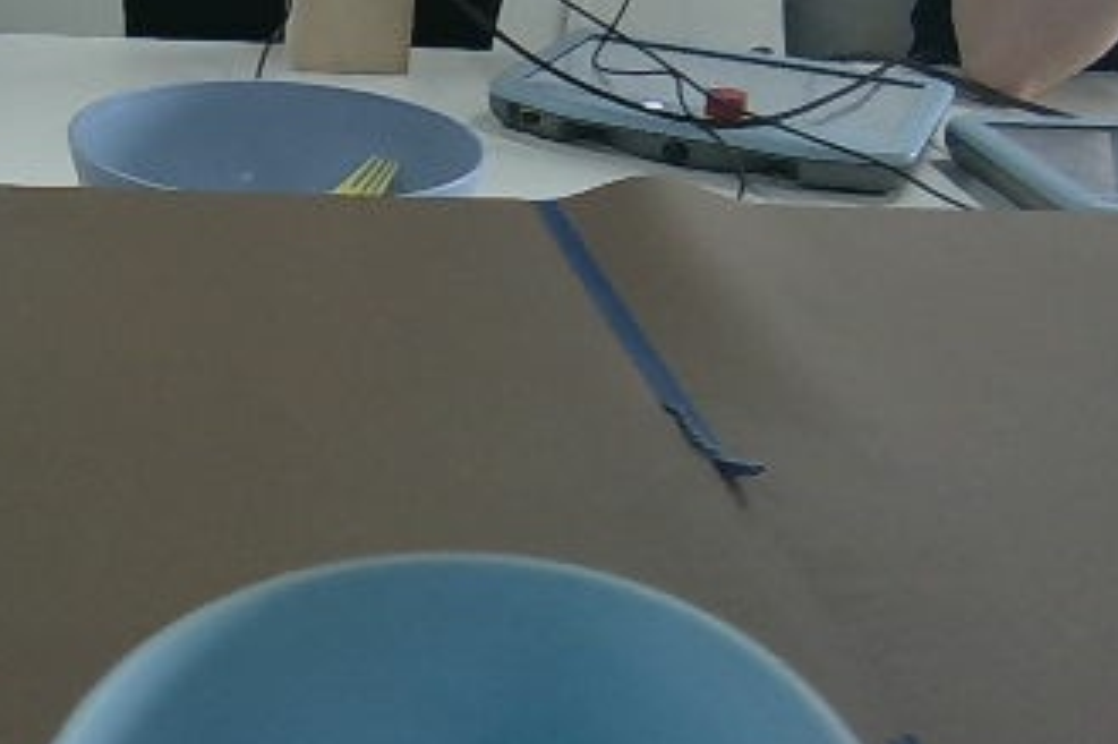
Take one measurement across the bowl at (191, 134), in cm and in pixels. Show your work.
Actual size: about 19.6 cm
Edge pixels: (69, 134), (480, 141)
Size in pixels = sqrt((480 - 69)^2 + (141 - 134)^2) = 411 px
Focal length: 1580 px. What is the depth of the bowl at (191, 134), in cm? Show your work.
Distance from the camera = focal length * actual size / size in pixels = 1580 * 19.6 / 411 = 75.3 cm
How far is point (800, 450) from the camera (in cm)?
47.2
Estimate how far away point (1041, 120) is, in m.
1.112
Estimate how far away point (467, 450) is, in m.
0.459
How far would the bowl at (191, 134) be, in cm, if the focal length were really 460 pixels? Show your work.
Distance from the camera = focal length * actual size / size in pixels = 460 * 19.6 / 411 = 21.9 cm
